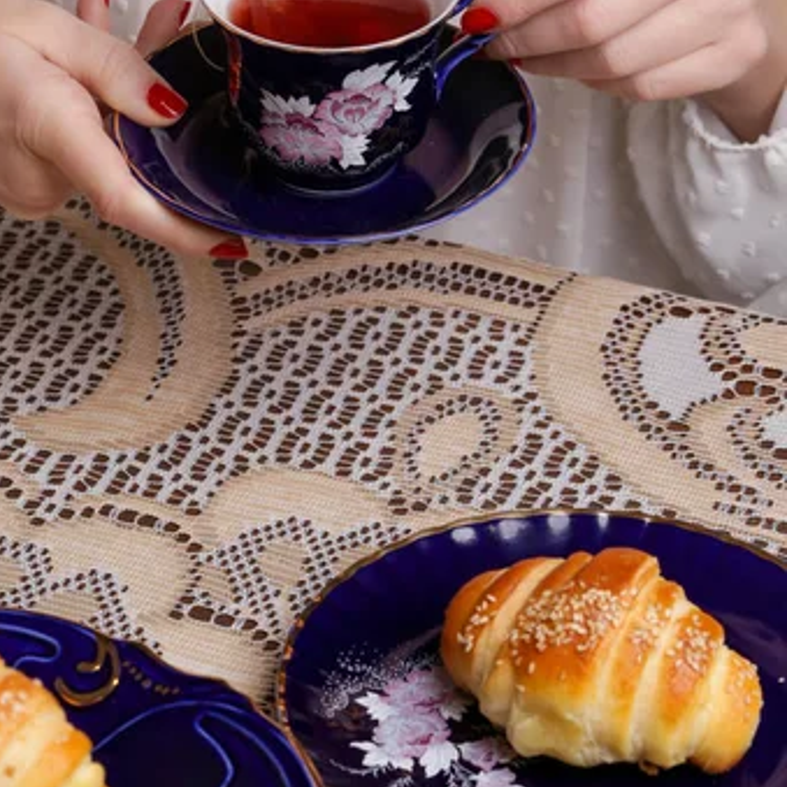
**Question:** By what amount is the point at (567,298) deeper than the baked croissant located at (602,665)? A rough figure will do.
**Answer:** 192 millimetres

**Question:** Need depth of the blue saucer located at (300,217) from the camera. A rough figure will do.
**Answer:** 866 millimetres

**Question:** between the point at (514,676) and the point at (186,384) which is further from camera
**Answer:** The point at (186,384)

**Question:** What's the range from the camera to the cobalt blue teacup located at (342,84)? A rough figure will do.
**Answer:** 844 millimetres

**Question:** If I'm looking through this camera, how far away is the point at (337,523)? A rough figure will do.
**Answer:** 866 millimetres

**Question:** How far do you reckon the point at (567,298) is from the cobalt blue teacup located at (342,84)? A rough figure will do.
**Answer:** 147 millimetres

